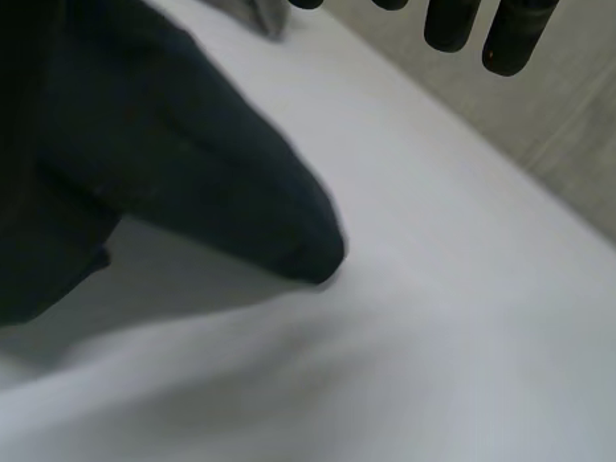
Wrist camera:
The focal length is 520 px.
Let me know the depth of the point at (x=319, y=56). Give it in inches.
Approx. 25.6in
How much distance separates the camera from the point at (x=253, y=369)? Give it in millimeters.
Approx. 247mm
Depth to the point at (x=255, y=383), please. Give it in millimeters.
Approx. 242mm
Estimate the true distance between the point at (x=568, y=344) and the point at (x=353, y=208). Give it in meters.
Approx. 0.185m
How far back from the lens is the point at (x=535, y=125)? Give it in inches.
Approx. 26.1in
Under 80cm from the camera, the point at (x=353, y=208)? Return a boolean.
True
